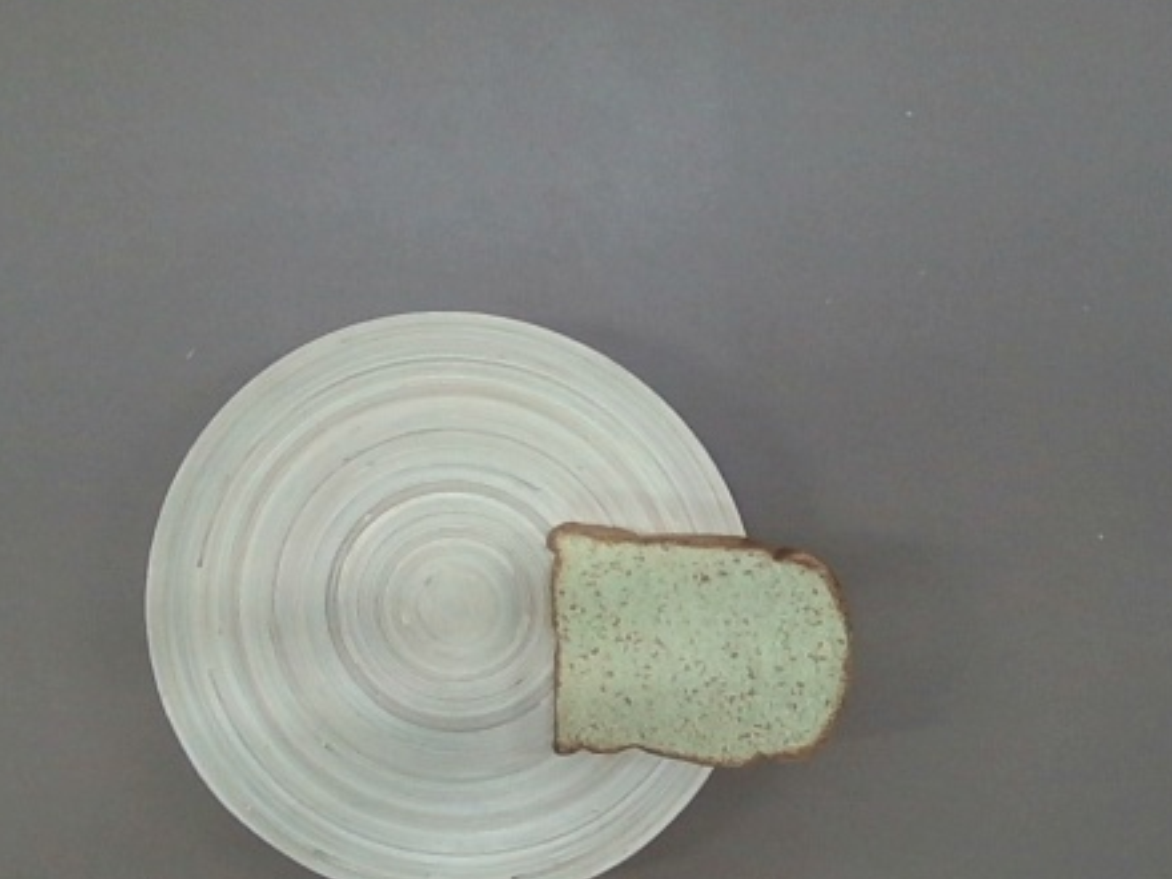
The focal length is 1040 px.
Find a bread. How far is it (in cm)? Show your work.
Position in the image: (701, 645)
Opposite edges: (558, 638), (847, 660)
Size in pixels = √((847 - 558)² + (660 - 638)²) = 290 px
Actual size ≈ 13.7 cm
Distance from the camera = focal length · actual size / size in pixels = 1040 · 13.7 / 290 = 49.1 cm
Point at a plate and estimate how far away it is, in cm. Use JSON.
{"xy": [352, 645], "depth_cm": 53.5}
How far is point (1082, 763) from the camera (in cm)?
55.2
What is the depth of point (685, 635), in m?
0.490
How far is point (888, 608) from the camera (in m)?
0.539
